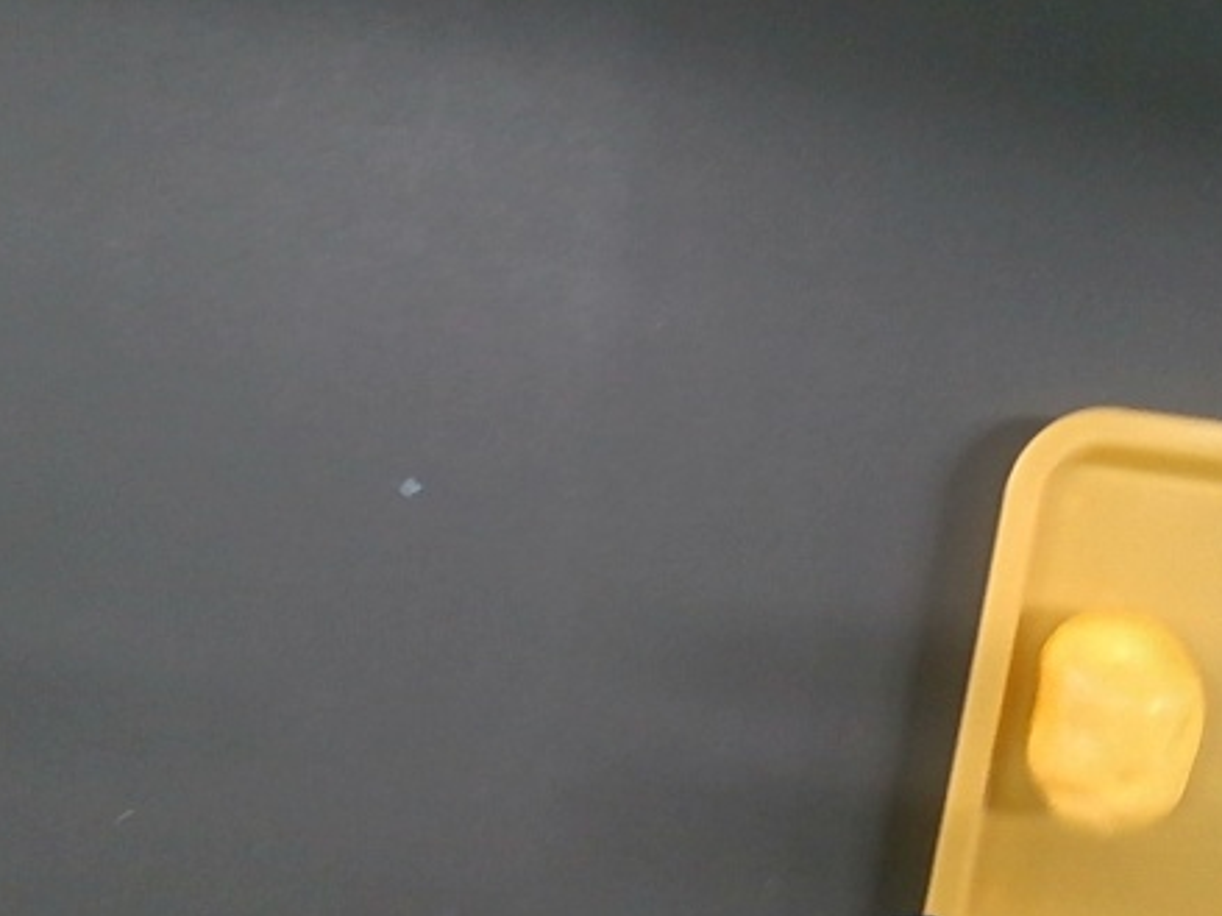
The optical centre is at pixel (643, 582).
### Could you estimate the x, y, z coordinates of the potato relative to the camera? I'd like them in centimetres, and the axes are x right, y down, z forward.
[18.6, 5.5, 42.0]

